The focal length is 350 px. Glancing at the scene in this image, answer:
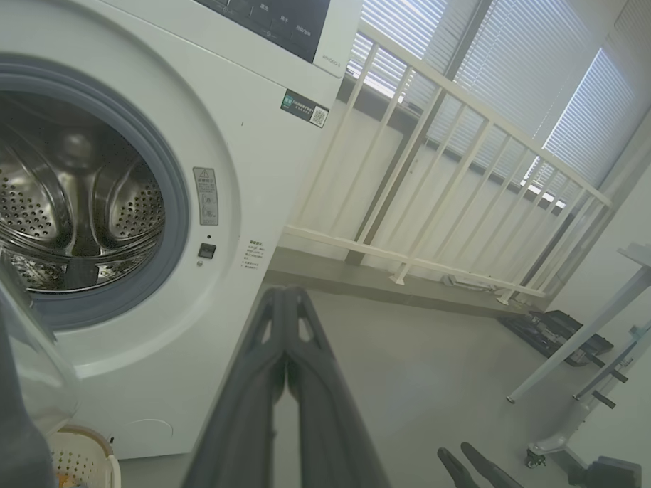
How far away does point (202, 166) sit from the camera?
0.412m

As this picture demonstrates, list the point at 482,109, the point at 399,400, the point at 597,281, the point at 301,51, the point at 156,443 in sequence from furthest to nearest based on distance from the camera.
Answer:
the point at 597,281 → the point at 482,109 → the point at 399,400 → the point at 156,443 → the point at 301,51

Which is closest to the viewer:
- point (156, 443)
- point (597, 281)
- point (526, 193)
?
point (156, 443)

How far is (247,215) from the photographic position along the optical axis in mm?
456

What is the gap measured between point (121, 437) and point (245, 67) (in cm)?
58.2

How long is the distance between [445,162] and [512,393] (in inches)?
40.42

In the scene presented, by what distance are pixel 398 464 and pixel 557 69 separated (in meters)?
1.948

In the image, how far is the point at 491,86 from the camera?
1.669 metres

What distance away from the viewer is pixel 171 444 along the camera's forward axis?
1.954 feet

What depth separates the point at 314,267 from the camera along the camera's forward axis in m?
1.676

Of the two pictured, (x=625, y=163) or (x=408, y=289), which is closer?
(x=408, y=289)

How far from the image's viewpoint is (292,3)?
0.365 metres

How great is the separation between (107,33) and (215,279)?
320 millimetres

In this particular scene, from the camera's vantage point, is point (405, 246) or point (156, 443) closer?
point (156, 443)

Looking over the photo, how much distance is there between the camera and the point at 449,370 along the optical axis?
1.470 meters

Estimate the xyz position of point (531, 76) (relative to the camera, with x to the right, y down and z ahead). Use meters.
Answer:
(0.990, -0.811, 1.751)

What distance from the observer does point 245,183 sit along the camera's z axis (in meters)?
0.434

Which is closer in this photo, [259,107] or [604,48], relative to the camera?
[259,107]

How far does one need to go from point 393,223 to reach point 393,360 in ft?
2.227

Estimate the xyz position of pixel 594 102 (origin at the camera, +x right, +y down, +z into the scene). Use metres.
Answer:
(1.509, -0.800, 2.054)

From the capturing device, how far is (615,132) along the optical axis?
7.493ft

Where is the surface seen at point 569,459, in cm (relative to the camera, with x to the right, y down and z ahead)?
(80.0, 70.9, 122.3)

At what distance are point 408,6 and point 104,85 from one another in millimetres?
1365
